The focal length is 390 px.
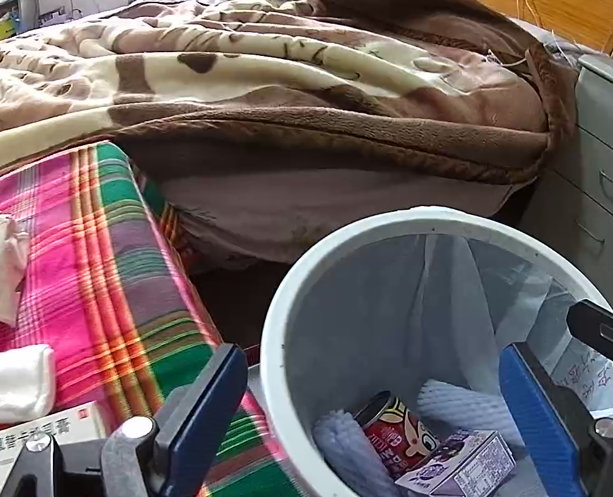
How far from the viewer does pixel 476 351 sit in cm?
32.2

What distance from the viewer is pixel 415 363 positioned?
0.326m

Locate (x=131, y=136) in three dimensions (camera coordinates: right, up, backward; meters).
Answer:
(-0.202, 0.123, -0.396)

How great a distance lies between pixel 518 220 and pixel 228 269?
820 mm

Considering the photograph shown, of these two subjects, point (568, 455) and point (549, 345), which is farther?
point (549, 345)

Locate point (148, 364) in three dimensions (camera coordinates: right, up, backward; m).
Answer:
(-0.088, -0.062, -0.193)

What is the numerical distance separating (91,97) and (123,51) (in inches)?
10.20

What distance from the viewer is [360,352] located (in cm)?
29.5

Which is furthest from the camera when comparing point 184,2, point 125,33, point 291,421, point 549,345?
point 184,2

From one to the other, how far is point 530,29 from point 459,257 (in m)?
0.960

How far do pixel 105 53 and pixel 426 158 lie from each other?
817 millimetres

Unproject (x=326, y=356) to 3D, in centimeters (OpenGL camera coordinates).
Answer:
(1.3, -7.5, -26.2)

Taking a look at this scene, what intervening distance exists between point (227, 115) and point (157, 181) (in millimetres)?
114

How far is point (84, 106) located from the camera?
53.7cm

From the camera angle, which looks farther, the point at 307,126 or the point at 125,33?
the point at 125,33

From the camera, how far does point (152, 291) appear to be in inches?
8.99

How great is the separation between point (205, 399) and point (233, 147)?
1.285 feet

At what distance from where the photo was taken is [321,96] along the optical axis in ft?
1.876

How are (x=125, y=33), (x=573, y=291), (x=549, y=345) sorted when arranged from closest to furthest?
(x=573, y=291) < (x=549, y=345) < (x=125, y=33)

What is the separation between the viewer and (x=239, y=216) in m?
0.486

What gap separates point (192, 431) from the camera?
0.262 feet

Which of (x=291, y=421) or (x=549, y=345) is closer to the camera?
(x=291, y=421)

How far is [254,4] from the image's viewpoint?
93.2cm
